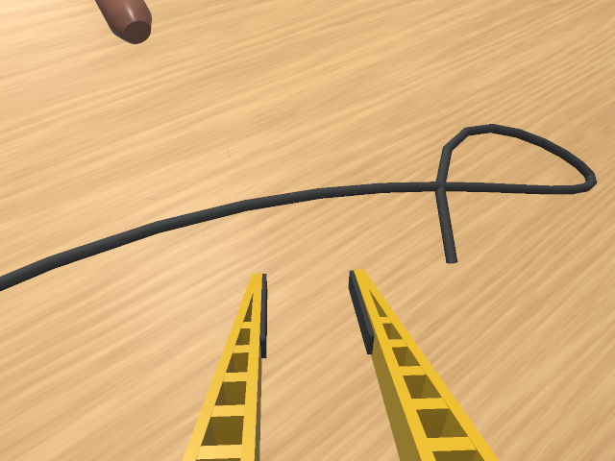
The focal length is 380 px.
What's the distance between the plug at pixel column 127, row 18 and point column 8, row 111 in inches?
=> 2.6
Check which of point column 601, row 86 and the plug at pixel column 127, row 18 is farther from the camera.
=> point column 601, row 86
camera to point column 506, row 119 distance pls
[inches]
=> 9.4
